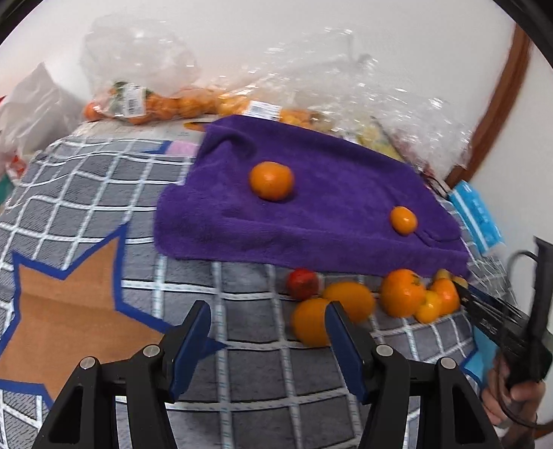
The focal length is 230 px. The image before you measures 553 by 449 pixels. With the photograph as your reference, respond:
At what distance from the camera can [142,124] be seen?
29.0cm

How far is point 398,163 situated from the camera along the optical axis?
1.189 feet

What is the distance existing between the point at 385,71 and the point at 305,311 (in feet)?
1.68

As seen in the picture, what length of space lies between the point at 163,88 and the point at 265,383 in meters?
0.34

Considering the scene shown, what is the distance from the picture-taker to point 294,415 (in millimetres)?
102

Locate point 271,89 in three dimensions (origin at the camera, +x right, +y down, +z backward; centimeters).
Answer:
(-0.6, -23.2, -35.0)

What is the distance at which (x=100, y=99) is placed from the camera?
23.4cm

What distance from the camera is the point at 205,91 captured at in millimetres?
354

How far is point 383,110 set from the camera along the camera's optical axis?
37.5cm

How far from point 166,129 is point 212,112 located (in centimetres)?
10.6

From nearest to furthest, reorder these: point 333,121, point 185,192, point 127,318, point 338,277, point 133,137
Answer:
point 127,318 < point 185,192 < point 338,277 < point 133,137 < point 333,121

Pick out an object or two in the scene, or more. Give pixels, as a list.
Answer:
- clear fruit bags (135, 101)

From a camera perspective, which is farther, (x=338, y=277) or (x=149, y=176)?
(x=149, y=176)

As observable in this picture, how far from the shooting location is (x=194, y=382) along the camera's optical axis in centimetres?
10.2

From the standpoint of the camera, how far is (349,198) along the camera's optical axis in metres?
0.28

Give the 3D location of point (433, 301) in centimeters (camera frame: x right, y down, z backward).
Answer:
(14.9, 6.8, -17.3)

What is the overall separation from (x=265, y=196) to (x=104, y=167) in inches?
7.09

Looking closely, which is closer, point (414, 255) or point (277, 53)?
point (414, 255)
